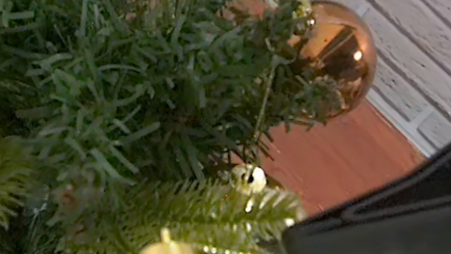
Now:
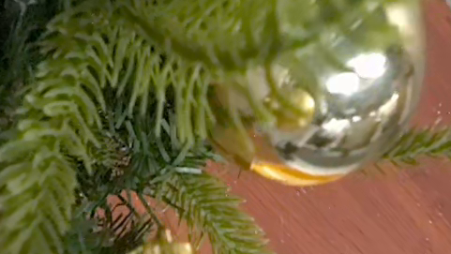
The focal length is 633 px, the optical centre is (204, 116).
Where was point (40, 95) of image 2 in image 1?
out of view
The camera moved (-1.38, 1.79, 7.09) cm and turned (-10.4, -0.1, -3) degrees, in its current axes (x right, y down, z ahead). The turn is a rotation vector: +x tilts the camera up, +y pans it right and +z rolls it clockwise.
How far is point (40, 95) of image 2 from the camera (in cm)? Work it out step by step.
Match in image 1: out of view, so can't triangulate
Depth: about 11.6 cm
